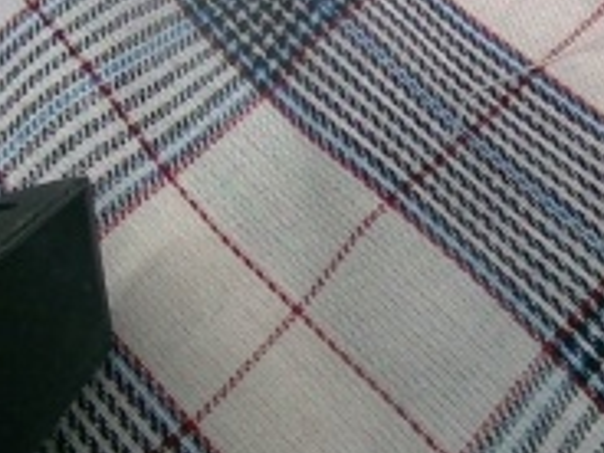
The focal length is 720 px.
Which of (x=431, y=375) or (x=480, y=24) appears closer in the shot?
(x=431, y=375)

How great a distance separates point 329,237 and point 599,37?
54 millimetres

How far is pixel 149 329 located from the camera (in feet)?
0.319

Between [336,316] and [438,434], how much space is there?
0.064ft

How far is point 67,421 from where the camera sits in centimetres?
9.4

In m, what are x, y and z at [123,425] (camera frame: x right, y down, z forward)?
(-0.022, 0.024, 0.093)

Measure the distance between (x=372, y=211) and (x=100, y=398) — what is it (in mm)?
42

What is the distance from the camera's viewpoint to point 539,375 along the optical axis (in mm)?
89

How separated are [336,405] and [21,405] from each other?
1.40 inches

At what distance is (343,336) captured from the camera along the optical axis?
0.094 meters

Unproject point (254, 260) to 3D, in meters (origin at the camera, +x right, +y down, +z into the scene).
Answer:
(-0.006, 0.005, 0.100)

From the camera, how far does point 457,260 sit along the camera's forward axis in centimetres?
9.5

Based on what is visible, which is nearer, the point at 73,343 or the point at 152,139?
the point at 73,343

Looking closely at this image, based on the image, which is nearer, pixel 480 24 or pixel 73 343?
pixel 73 343

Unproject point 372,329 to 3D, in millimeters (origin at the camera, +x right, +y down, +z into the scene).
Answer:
(9, 13, 93)

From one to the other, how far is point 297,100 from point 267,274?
0.090ft

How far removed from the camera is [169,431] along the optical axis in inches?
3.61

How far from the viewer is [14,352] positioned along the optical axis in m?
0.072

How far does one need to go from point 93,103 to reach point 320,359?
0.167 ft

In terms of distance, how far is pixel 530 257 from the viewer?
0.310ft

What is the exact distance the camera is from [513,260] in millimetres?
95
